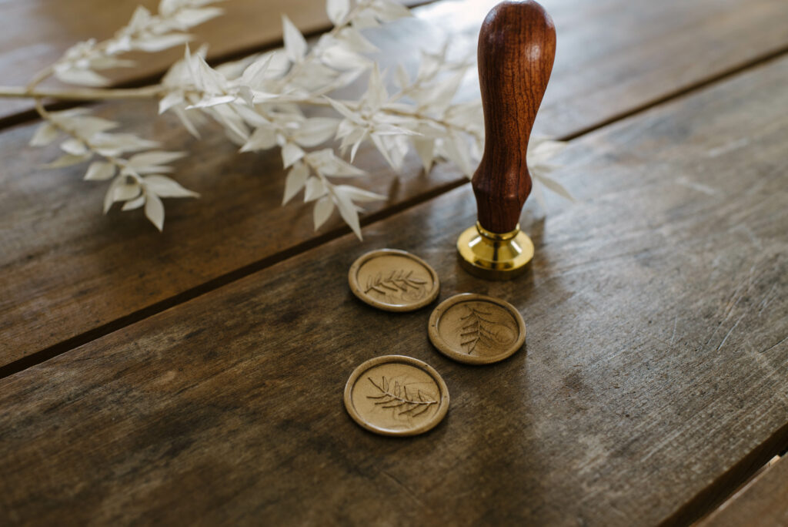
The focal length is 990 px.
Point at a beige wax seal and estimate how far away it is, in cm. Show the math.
Position in the image: (396, 396)
Opposite edges: (345, 391), (448, 400)
Size in the image = √((448 - 345)² + (400 - 391)²) = 103 px
True size ≈ 3.0 cm
Distance from the camera = focal length · true size / size in the image = 990 · 3.0 / 103 = 28.8 cm
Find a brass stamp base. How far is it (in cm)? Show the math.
Position in the image: (494, 253)
Opposite edges: (457, 250), (532, 256)
Size in the image = √((532 - 457)² + (256 - 250)²) = 75 px
True size ≈ 2.5 cm
Distance from the camera = focal length · true size / size in the image = 990 · 2.5 / 75 = 33.0 cm
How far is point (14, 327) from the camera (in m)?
0.308
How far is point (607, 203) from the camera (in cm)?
36.5
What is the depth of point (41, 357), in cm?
29.9
